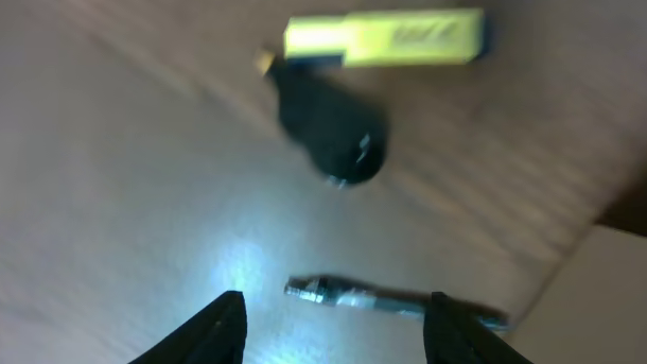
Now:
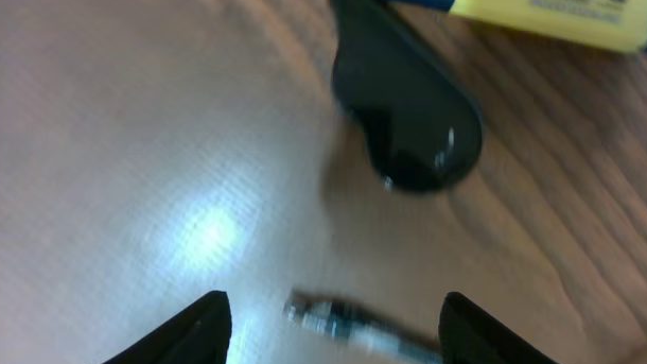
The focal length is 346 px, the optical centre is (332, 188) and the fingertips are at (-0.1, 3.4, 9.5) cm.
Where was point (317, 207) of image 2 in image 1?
[294, 212]
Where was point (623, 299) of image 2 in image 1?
[532, 231]
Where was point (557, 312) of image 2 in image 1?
[487, 250]
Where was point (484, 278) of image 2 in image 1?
[426, 236]
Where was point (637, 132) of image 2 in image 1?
[500, 108]
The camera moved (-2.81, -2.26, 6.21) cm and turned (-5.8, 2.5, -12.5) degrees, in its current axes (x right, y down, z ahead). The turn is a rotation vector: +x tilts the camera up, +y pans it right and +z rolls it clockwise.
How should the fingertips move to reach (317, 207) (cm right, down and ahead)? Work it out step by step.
In image 1: (294, 212)
Lens distortion: small
Corrected for the turn = (294, 212) rotated by (5.8, -2.5, 12.5) degrees = (278, 167)
Shift in y = 167 - 207 = -40 px
Pixels from centre = 167 - 188 = -21 px
Depth = (focal length · move down - pixels from centre · move ahead) / shift = (346 · (-2.26) - (-21) · 6.21) / (-40) = (-781.96 - (-130.41)) / (-40) = -651.55 / (-40) = 16.3 cm
Right of the camera = (x - centre x) · depth / focal length = (317 - 332) · 16.3 / 346 = -0.7 cm
Down from the camera = (y - centre y) · depth / focal length = (207 - 188) · 16.3 / 346 = 0.9 cm
Offset = (right, down, depth) - fingertips = (-0.7, 0.9, 16.3) - (-0.1, 3.4, 9.5) = (-0.6, -2.5, 6.8) cm
Between the fingers? no
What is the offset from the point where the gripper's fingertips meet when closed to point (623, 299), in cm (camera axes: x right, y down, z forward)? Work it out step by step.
In image 1: (532, 231)
Lens distortion: small
Corrected for the turn = (532, 231) rotated by (5.8, -2.5, 12.5) degrees = (500, 234)
Shift in x = 500 - 623 = -123 px
Pixels from centre = 500 - 332 = 168 px
Depth = (focal length · move right - pixels from centre · move ahead) / shift = (346 · (-2.81) - 168 · 6.21) / (-123) = (-972.26 - 1043.28) / (-123) = -2015.54 / (-123) = 16.4 cm
Right of the camera ≈ 14.0 cm
Down from the camera ≈ 5.3 cm
Offset = (right, down, depth) - fingertips = (14.0, 5.3, 16.4) - (-0.1, 3.4, 9.5) = (14.1, 1.9, 6.9) cm
Between the fingers? no
